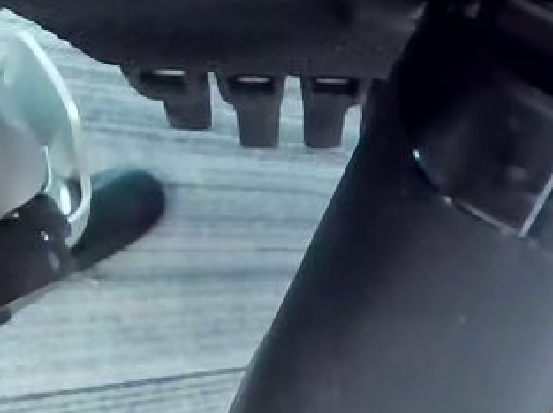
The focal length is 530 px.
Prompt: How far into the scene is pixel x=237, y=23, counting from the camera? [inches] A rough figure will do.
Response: 3 in

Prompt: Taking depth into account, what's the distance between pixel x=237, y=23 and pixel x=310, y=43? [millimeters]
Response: 10 mm

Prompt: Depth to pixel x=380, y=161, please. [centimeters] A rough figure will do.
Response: 5 cm

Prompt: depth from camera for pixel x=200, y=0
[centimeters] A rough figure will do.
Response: 6 cm

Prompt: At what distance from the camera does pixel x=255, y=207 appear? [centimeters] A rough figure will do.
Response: 57 cm

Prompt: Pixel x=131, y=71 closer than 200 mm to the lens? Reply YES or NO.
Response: YES

